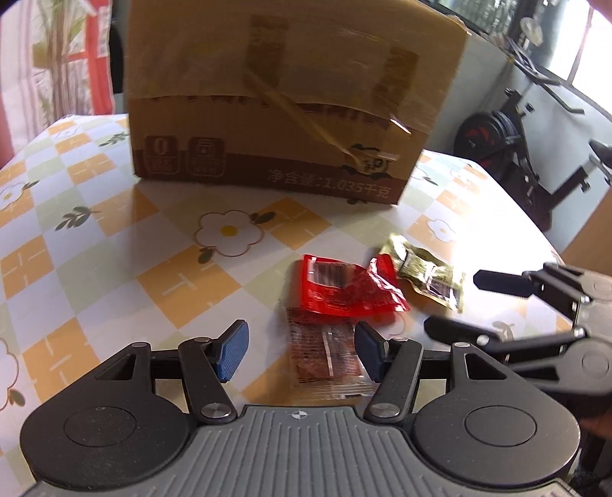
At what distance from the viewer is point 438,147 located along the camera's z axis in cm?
166.4

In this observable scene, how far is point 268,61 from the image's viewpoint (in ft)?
0.58

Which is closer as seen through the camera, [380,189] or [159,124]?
[159,124]

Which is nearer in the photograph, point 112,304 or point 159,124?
point 112,304

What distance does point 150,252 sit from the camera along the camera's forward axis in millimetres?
199

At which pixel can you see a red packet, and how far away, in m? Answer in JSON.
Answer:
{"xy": [344, 289], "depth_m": 0.202}

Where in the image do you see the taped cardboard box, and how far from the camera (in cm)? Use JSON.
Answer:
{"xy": [275, 96], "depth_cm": 19.6}

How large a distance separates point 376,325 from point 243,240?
12.2cm

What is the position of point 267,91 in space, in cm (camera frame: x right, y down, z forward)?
(-2.5, -12.9, 19.2)

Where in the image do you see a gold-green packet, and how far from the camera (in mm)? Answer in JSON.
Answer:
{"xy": [430, 273], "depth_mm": 228}

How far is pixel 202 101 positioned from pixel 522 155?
61.95 inches

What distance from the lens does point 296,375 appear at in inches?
6.31

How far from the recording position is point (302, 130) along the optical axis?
22.4 centimetres

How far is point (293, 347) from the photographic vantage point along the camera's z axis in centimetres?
17.3

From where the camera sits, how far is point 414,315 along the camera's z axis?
20.8 centimetres

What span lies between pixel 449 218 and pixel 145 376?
1.168 feet

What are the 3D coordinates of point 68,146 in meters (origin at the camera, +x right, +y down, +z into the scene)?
(-0.324, -0.158, 0.280)

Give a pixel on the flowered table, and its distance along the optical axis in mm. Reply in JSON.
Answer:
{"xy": [96, 249], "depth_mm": 187}

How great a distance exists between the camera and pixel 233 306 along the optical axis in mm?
185

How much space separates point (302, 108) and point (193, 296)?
0.543 feet
